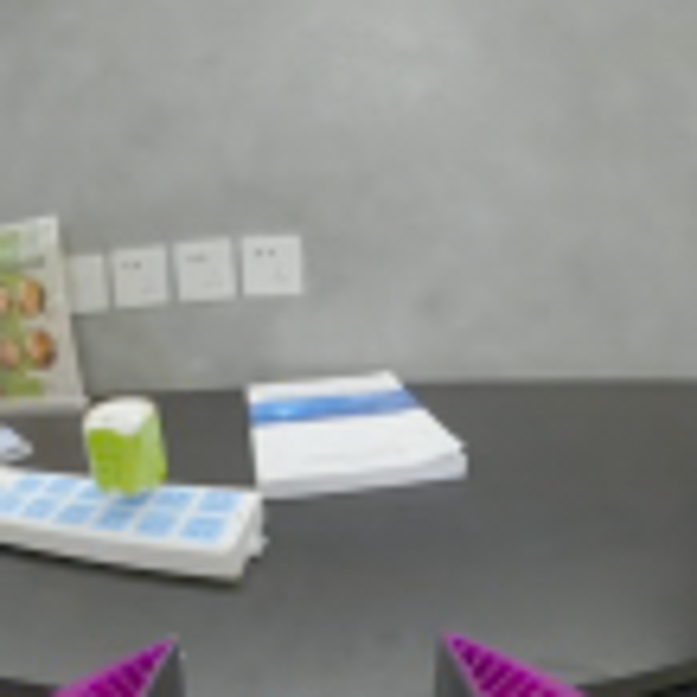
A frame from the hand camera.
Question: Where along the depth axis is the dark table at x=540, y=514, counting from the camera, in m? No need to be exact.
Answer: Close to 0.49 meters.

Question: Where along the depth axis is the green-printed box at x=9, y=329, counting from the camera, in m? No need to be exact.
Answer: Close to 0.78 meters.

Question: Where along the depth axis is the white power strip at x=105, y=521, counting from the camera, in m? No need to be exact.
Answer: Close to 0.43 meters.

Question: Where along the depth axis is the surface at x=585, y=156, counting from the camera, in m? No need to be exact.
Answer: Close to 0.79 meters.

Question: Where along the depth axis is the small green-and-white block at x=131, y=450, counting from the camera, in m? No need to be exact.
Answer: Close to 0.43 meters.

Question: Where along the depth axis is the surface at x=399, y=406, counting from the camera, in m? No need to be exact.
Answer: Close to 0.71 meters.

